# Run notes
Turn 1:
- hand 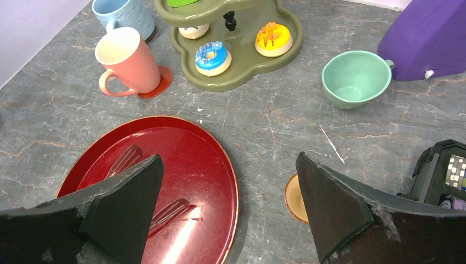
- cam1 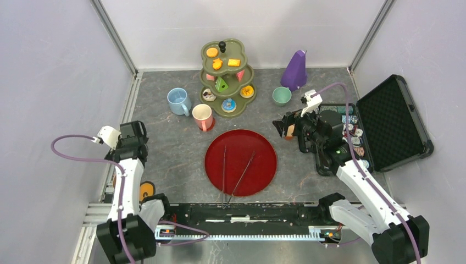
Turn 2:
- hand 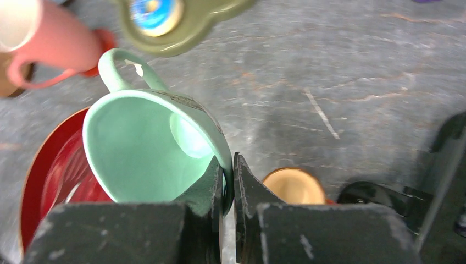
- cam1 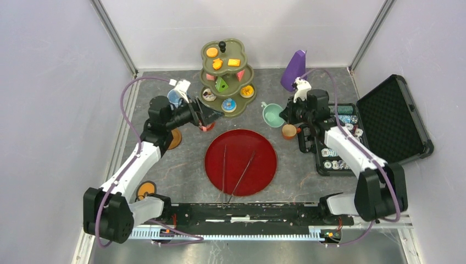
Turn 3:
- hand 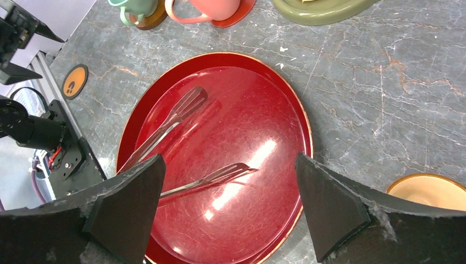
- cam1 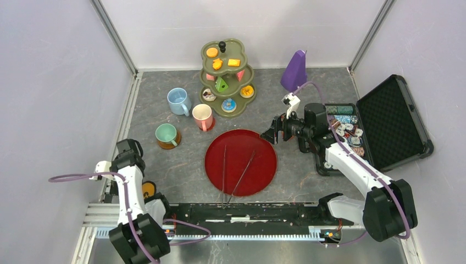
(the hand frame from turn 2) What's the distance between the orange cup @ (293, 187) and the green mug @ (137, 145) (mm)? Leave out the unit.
144
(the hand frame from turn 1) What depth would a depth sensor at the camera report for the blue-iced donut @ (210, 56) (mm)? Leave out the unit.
447
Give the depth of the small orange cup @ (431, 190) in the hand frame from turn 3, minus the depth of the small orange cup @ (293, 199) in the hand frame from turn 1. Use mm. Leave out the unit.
-103
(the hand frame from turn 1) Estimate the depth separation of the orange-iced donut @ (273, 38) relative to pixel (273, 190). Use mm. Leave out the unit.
84
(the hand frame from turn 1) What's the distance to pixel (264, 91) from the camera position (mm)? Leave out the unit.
425
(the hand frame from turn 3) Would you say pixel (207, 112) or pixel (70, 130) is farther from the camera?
pixel (70, 130)
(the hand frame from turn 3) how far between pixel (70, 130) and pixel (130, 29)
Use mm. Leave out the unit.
241
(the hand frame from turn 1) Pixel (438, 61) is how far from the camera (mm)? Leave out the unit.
348
